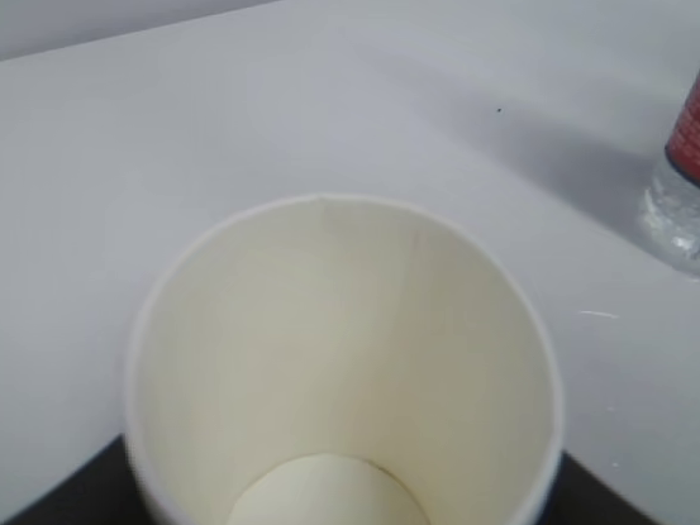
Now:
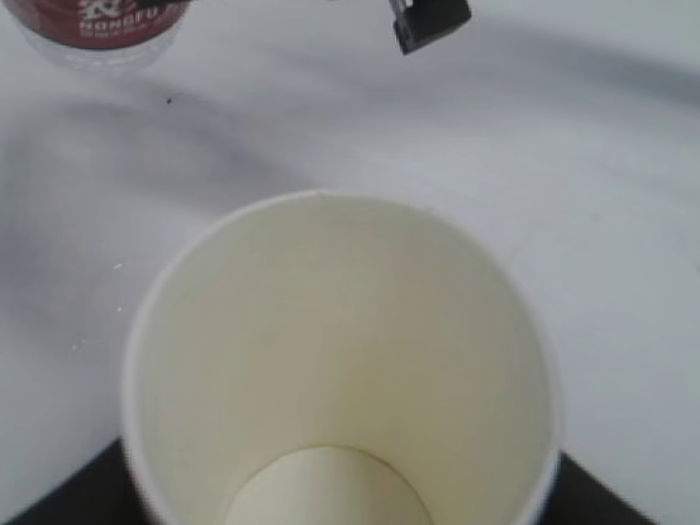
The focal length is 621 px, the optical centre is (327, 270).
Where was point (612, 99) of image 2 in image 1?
out of view
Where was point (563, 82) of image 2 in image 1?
out of view
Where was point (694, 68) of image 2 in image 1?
out of view
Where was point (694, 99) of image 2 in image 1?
out of view
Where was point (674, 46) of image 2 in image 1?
out of view
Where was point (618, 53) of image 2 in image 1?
out of view
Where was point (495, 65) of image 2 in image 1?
out of view
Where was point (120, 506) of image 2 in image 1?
on the gripper
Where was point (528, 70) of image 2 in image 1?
out of view
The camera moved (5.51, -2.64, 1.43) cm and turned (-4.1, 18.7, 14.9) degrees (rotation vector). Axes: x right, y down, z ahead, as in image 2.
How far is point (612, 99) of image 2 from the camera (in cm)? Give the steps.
Same point in image 1: out of view, so can't triangulate
Depth by eye: about 35.7 cm
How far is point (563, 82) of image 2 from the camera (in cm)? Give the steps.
Same point in image 1: out of view, so can't triangulate
Depth by eye: about 36.8 cm
